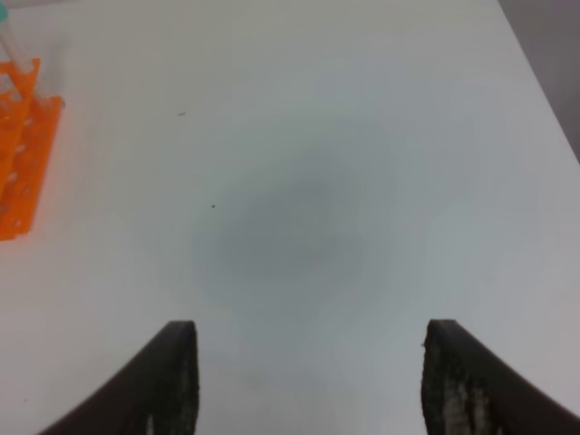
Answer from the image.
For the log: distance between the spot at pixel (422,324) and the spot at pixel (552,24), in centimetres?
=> 49.3
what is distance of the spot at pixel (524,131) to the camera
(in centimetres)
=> 49.8
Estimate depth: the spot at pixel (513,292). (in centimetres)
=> 40.6
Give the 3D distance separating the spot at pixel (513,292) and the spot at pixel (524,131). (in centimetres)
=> 16.7
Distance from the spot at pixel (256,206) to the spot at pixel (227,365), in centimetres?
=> 14.0
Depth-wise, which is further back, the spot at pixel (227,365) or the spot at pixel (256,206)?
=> spot at pixel (256,206)
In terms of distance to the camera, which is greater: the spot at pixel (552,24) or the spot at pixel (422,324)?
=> spot at pixel (552,24)
